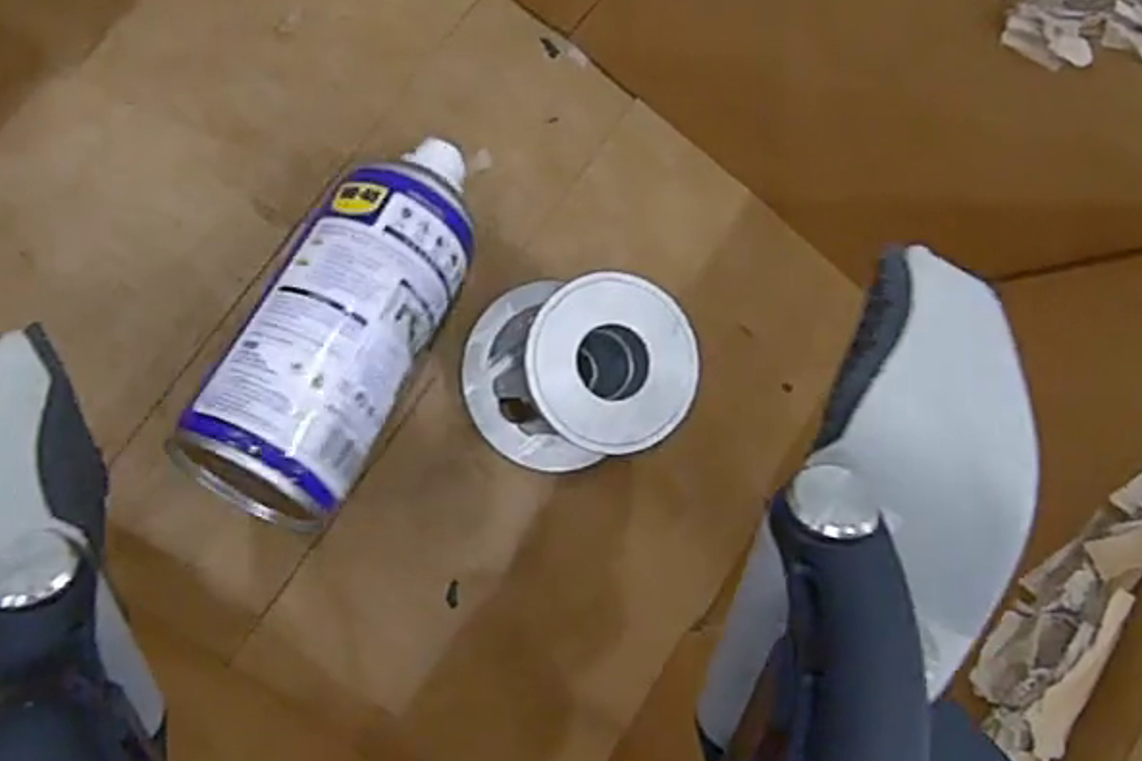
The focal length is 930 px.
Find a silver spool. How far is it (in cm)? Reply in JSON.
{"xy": [574, 374], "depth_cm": 22.7}
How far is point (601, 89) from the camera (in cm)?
31.4
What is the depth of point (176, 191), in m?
0.275
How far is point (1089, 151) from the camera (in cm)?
21.4
